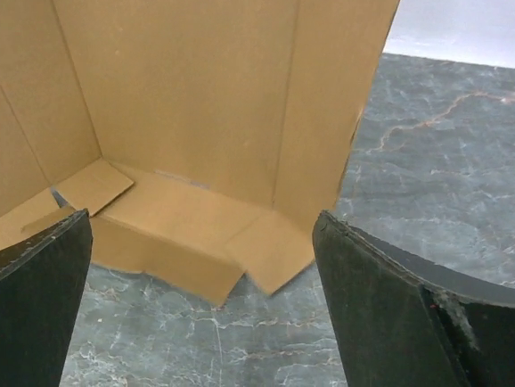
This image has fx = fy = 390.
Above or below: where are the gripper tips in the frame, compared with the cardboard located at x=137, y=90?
below
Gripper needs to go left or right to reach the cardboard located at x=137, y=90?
left
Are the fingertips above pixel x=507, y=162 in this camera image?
no
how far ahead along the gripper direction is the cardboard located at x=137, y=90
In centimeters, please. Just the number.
16.3
